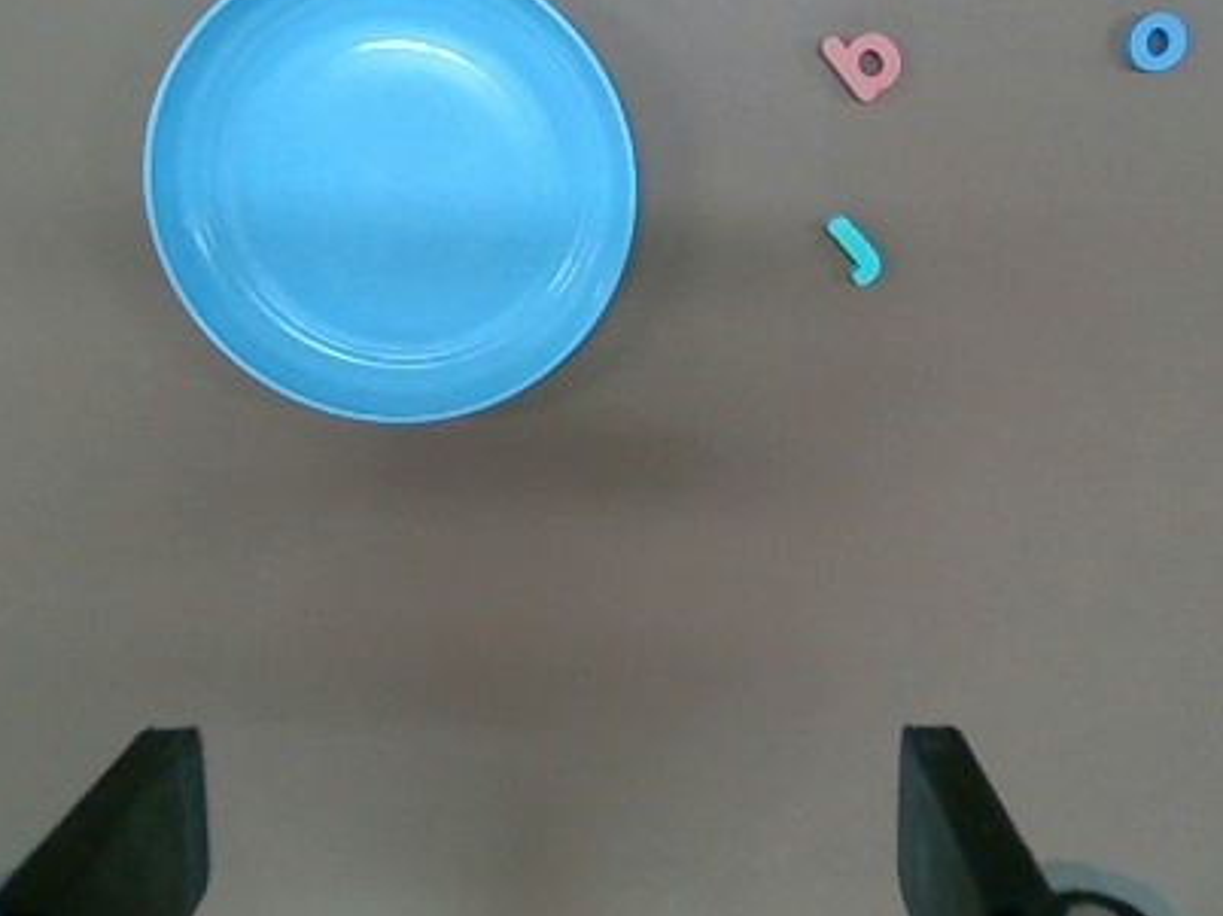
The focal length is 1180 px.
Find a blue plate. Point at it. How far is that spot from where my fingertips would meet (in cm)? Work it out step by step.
Where the fingertips would meet: at (556, 751), depth: about 16.4 cm
Blue plate: at (393, 153), depth: about 49.5 cm
Ahead = object depth - fingertip depth = 49.5 - 16.4 = 33.1 cm
Right of the fingertips: about -8.9 cm
Down from the fingertips: about -12.6 cm
Distance = sqrt(ahead^2 + right^2 + down^2) = sqrt(33.1^2 + (-8.9)^2 + (-12.6)^2) = 36.5 cm
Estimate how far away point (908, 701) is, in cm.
58.2
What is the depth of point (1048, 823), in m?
0.606
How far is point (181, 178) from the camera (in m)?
0.480
